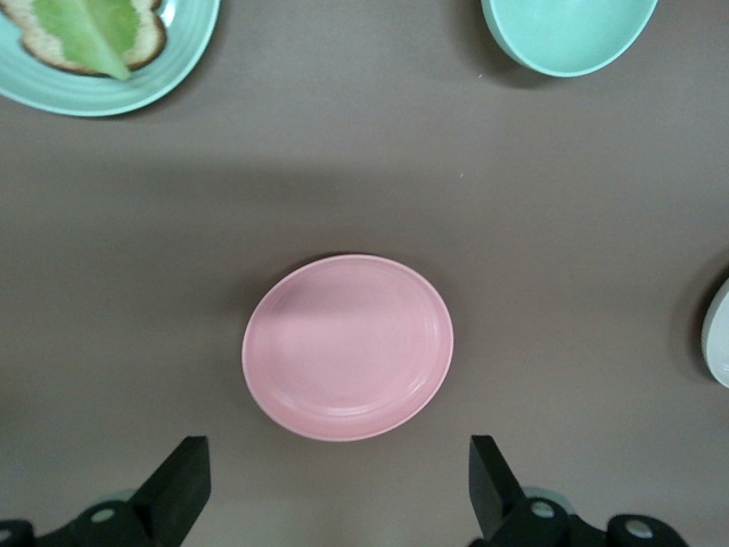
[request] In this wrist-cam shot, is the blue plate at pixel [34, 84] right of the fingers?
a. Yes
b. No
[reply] b
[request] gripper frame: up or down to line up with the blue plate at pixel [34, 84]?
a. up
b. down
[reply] a
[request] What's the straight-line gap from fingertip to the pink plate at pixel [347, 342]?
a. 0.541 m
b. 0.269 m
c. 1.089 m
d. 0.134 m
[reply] b
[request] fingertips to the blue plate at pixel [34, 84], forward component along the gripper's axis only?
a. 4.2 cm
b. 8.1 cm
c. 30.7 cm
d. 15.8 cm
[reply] d
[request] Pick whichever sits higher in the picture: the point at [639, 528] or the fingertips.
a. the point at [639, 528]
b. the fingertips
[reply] b
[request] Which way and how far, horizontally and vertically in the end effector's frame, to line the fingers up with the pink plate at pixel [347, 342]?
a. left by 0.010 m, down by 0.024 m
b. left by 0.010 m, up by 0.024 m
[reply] a
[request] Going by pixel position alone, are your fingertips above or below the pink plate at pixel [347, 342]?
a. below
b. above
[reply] a
